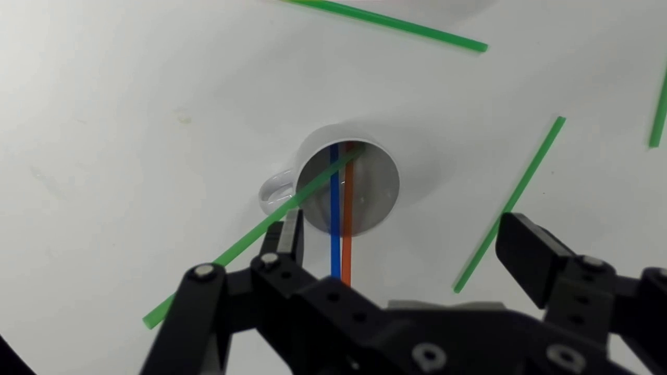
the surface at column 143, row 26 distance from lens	13 in
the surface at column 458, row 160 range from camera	16 in
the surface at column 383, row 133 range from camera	15 in
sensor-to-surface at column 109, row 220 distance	15 in
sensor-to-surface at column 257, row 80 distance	14 in
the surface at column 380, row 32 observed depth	14 in
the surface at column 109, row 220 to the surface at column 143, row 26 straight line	8 in
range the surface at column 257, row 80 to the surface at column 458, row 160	9 in
